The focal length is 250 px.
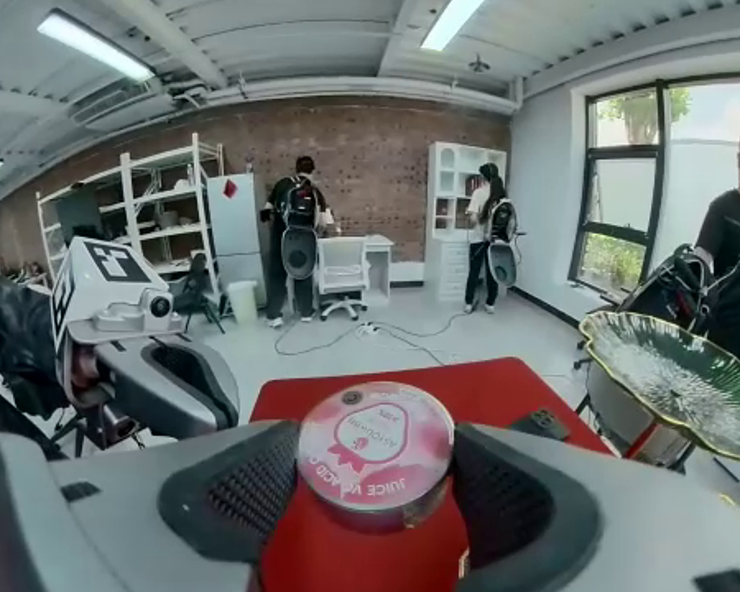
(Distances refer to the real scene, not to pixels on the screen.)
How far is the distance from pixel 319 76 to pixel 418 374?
364.8cm

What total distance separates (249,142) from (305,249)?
5.823 feet

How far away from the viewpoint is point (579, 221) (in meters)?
2.31

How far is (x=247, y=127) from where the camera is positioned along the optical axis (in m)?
2.61

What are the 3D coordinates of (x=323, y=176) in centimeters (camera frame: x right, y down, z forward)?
(-59.7, -151.0, 294.9)

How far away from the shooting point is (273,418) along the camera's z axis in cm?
40.7

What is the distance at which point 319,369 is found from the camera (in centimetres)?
181.7

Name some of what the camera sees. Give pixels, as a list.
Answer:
- round pink tin (375, 449)

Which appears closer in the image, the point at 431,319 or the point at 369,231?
the point at 431,319

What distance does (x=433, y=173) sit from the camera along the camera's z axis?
2881mm

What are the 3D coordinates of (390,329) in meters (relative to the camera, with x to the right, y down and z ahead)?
(0.198, 0.326, 2.367)

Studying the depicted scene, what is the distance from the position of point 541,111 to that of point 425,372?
11.891 ft

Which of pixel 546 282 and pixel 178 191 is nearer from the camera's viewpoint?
pixel 178 191

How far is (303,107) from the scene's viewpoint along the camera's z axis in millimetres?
2627

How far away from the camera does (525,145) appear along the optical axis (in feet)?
8.85

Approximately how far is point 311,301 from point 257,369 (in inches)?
37.15

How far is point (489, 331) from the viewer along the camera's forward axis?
228.8 centimetres
